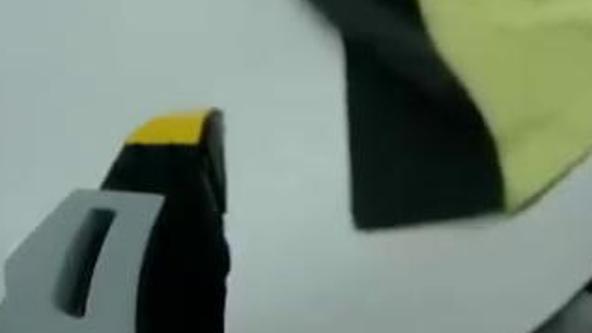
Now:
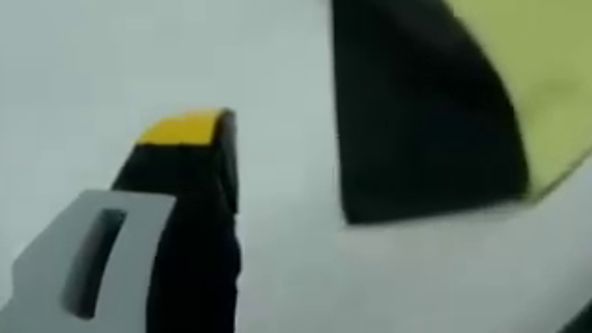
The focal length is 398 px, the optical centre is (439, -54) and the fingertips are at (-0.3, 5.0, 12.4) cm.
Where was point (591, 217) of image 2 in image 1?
[565, 230]
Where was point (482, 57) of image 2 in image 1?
[468, 98]
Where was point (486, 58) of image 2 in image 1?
[471, 99]
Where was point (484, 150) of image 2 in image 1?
[470, 173]
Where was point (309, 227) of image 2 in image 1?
[324, 233]
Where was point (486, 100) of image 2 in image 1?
[474, 131]
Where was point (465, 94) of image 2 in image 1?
[454, 128]
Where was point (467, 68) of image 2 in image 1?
[457, 107]
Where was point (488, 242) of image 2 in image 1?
[473, 248]
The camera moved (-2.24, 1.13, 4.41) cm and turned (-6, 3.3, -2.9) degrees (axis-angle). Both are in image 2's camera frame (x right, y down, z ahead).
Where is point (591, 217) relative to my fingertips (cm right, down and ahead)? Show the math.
Same point in image 1: (565, 230)
Lens distortion: too large to triangulate
Depth by eye: about 15.9 cm
Right of the camera: about 7.8 cm
Down from the camera: about 14.0 cm
From the fingertips = (right, down, depth) - fingertips = (7.8, 14.0, 15.9) - (-0.3, 5.0, 12.4) = (8.1, 9.0, 3.5) cm
Between the fingers? no
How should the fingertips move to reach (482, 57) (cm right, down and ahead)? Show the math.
Same point in image 1: (468, 98)
Lens distortion: small
With the camera's turn undone = (468, 98) rotated by (6, -3.3, 2.9) degrees = (438, 52)
Shift in x = 438 - 482 = -44 px
Pixels from centre = 438 - 439 = -1 px
Depth = (focal length * move right - pixels from centre * move ahead) / shift = (398 * (-2.24) - (-1) * 4.41) / (-44) = (-891.52 - (-4.41)) / (-44) = -887.11 / (-44) = 20.2 cm
Right of the camera: about 2.3 cm
Down from the camera: about 5.8 cm
From the fingertips = (right, down, depth) - fingertips = (2.3, 5.8, 20.2) - (-0.3, 5.0, 12.4) = (2.6, 0.8, 7.8) cm
Between the fingers? no
